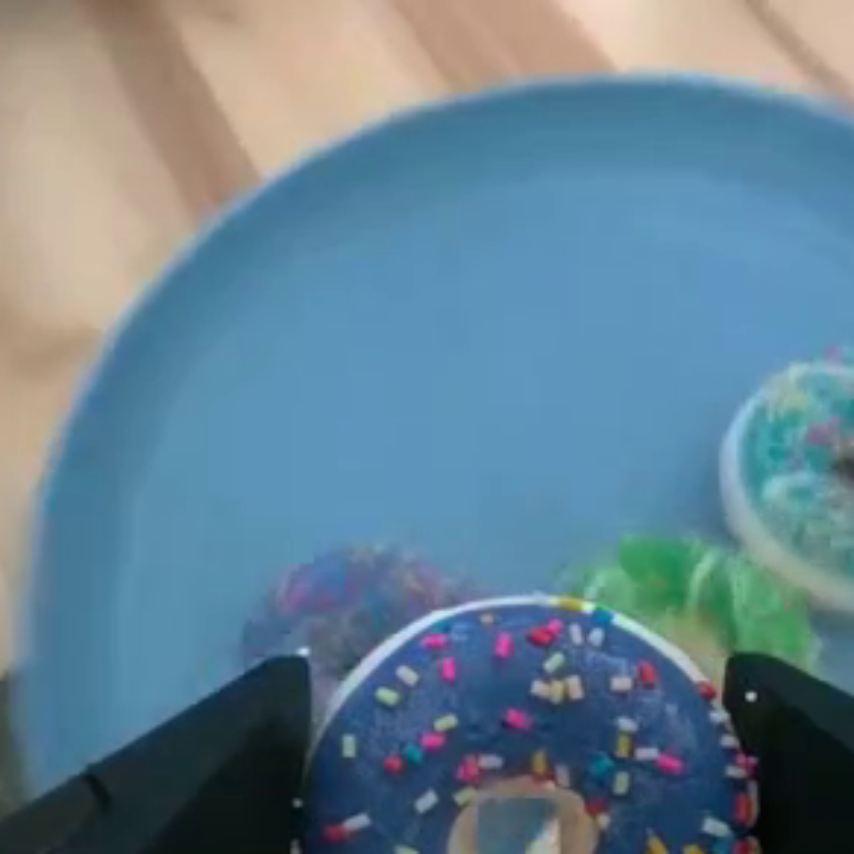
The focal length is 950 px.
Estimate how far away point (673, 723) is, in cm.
9.4
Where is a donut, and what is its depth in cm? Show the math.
Location: (526, 735)
Edges: (303, 826), (749, 826)
Apparent size = 749 − 303 = 446 px
Real size ≈ 4.4 cm
Distance = focal length × real size / apparent size = 950 × 4.4 / 446 = 9.4 cm
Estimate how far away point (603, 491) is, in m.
0.19
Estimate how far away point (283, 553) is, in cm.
19.1
